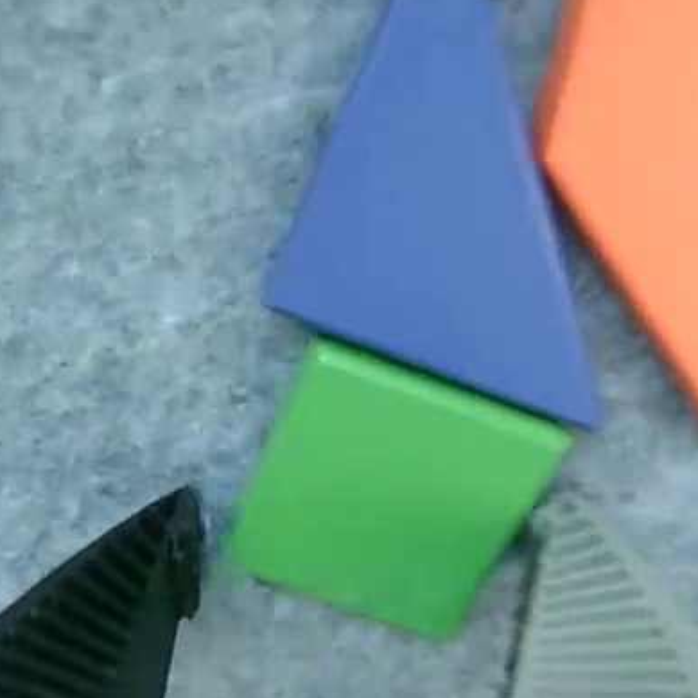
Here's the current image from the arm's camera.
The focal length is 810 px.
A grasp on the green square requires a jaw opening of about 0.03 m.
